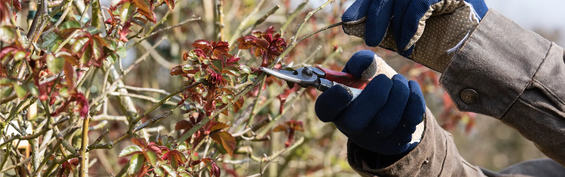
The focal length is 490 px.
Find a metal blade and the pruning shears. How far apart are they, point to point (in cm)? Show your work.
Metal blade: pixel (292, 76), depth ≈ 53.4 cm
Pruning shears: pixel (320, 78), depth ≈ 56.2 cm
Gap in the image plane ≈ 3.2 cm
Depth gap = 56.2 − 53.4 = 2.8 cm
Distance = √(gap in the image plane² + depth gap²) = √(3.2² + 2.8²) = 4.3 cm
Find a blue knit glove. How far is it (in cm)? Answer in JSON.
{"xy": [374, 109], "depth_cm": 52.8}
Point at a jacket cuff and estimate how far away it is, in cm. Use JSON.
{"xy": [494, 66], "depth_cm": 54.7}
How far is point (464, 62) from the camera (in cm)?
54.9
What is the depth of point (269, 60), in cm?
51.6
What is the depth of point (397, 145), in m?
0.566
